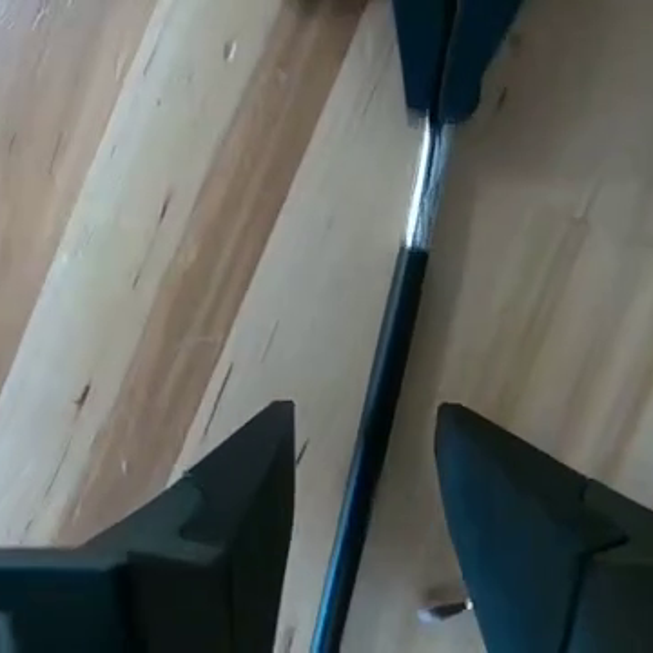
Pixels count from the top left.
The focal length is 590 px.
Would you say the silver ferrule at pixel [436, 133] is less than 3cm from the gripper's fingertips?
Nope.
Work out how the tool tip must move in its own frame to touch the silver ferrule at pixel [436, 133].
1.2cm to the right / 5.3cm up / 2.1cm forward.
